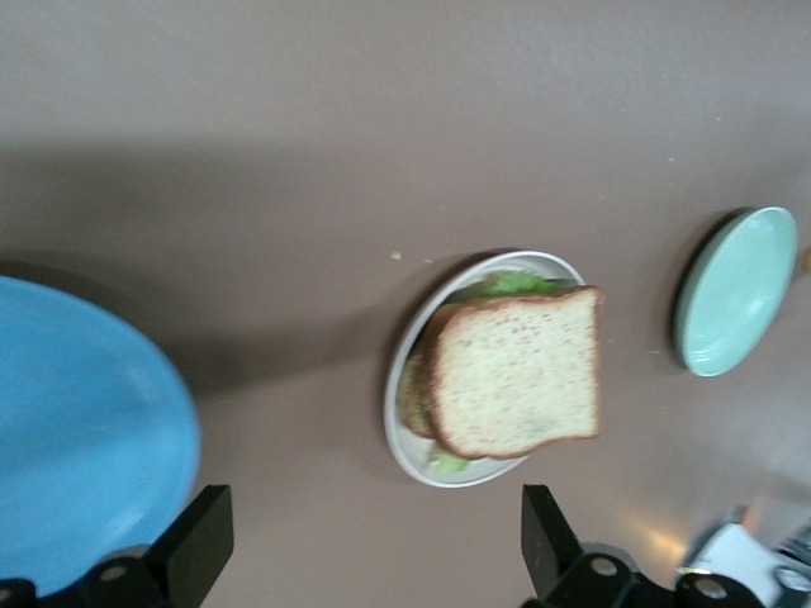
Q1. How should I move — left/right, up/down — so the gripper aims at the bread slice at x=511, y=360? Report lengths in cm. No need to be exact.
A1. 8 centimeters to the right, then 1 centimeter up

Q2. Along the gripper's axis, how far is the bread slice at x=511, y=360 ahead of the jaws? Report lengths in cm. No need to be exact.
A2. Around 18 centimeters

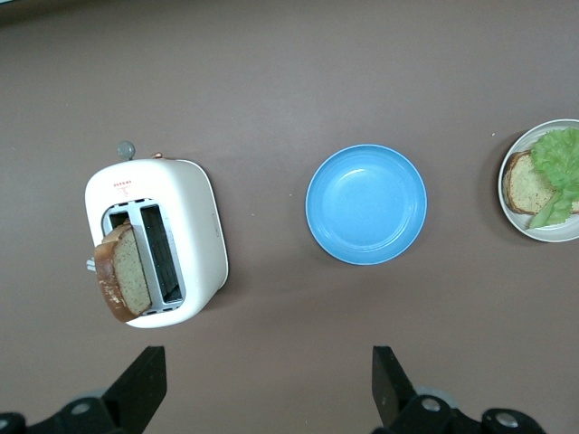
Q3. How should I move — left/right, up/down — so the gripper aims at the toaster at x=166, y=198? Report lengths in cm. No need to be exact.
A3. 15 centimeters to the left, then 7 centimeters up

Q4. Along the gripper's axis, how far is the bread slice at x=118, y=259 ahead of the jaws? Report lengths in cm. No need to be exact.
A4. Around 23 centimeters

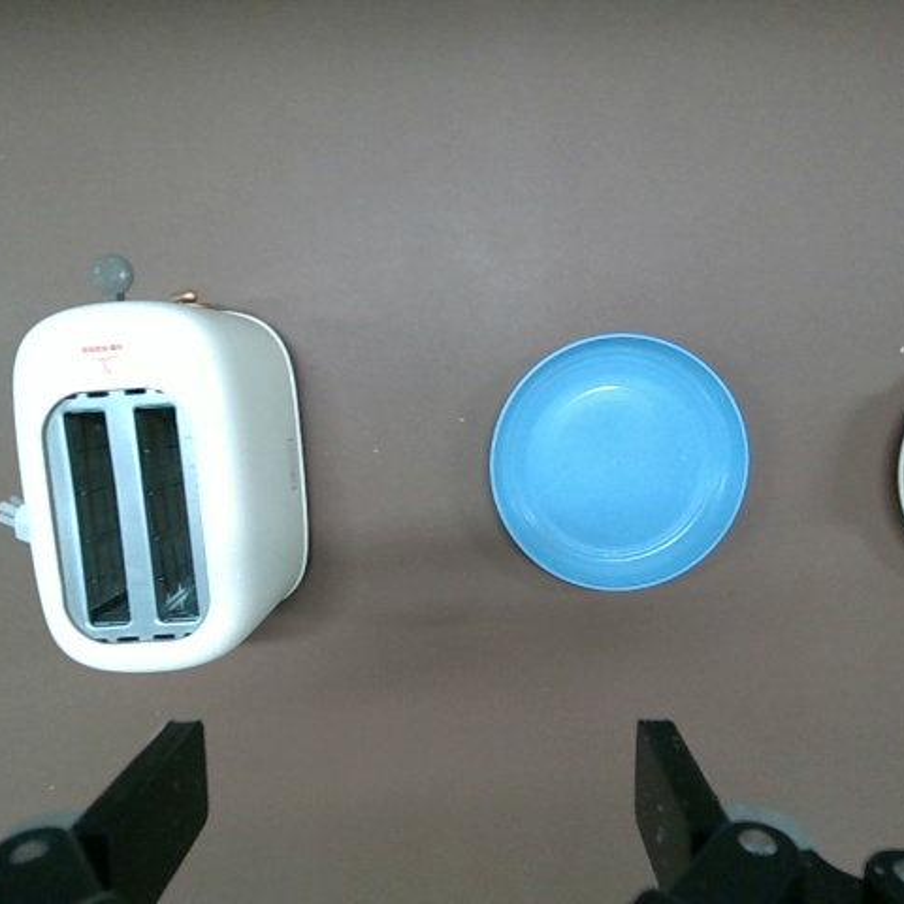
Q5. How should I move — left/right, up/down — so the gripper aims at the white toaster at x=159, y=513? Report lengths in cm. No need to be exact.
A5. 18 centimeters to the left, then 0 centimeters up

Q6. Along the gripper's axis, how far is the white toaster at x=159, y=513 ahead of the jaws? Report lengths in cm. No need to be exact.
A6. Around 29 centimeters

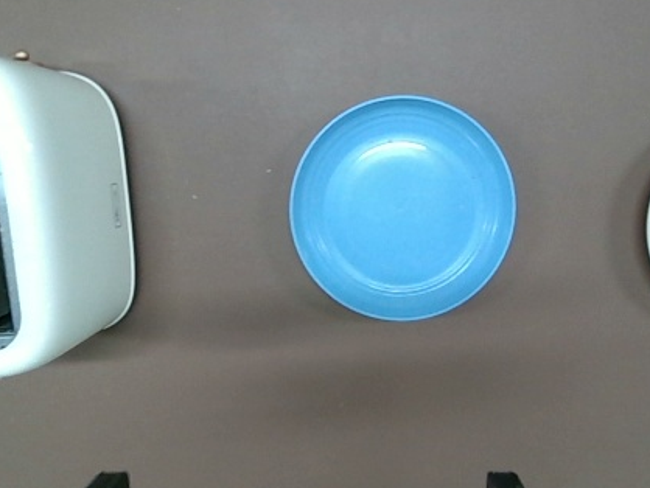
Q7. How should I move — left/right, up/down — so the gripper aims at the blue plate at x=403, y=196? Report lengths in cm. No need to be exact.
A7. 6 centimeters to the right, then 8 centimeters up

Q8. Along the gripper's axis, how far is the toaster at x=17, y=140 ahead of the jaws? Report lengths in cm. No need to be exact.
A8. Around 24 centimeters

